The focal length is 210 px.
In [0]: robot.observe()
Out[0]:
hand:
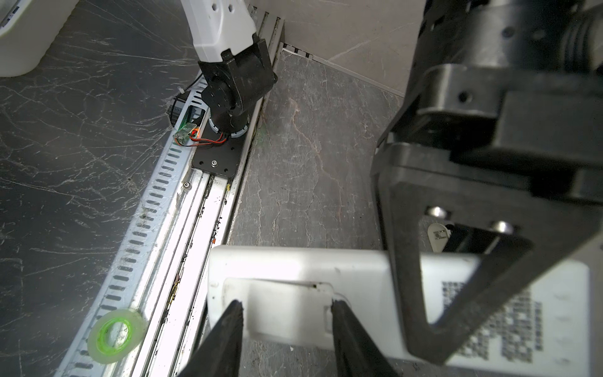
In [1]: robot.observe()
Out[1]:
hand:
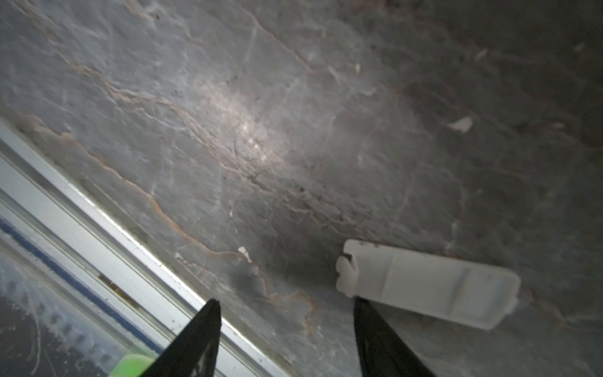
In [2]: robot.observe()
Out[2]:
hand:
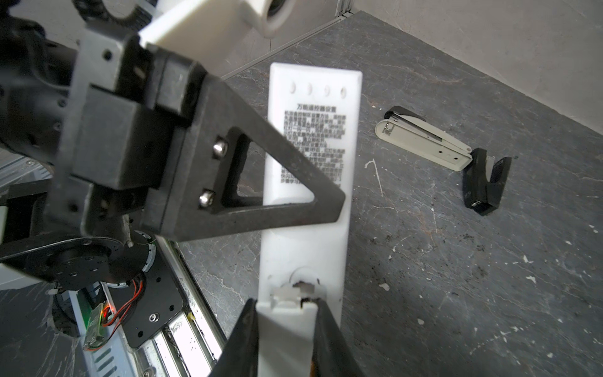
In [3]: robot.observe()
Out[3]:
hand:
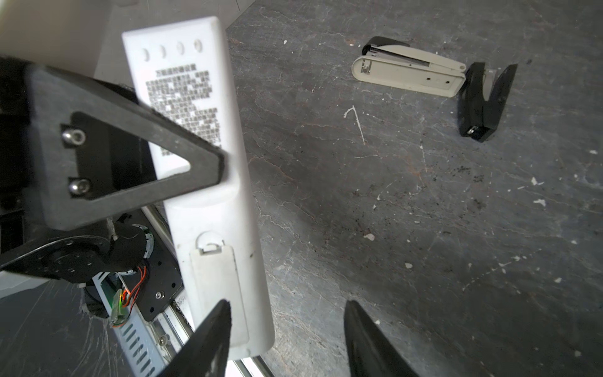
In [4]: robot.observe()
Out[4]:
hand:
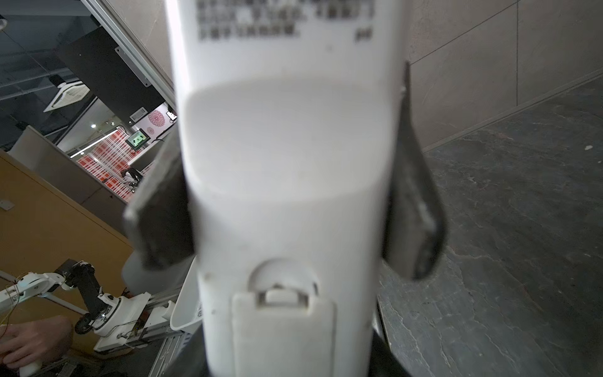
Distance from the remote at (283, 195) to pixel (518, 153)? 56.4 cm
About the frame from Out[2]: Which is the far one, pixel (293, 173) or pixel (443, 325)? Pixel (443, 325)
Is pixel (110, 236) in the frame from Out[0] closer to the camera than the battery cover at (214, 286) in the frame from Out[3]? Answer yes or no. No
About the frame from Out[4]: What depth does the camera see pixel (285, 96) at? 4.5 cm
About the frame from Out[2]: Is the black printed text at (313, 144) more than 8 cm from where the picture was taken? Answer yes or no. Yes
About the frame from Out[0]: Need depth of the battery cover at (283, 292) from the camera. 11.0 cm
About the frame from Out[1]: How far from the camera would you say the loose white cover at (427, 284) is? 8.4 cm
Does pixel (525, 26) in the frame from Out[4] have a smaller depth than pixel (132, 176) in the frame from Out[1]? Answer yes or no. No
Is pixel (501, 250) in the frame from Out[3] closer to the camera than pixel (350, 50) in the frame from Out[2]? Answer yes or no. Yes
